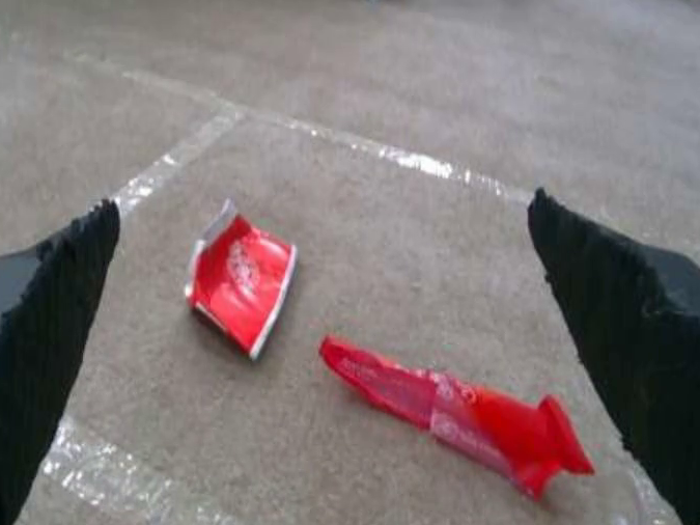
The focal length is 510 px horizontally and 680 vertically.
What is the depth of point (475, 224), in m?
0.713
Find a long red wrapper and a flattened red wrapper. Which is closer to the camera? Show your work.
Long red wrapper: at (460, 412), depth ≈ 42.6 cm
Flattened red wrapper: at (243, 284), depth ≈ 53.1 cm
Depths: 42.6 < 53.1
Closer to the camera: long red wrapper
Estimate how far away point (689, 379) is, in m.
0.080
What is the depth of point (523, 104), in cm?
109.7
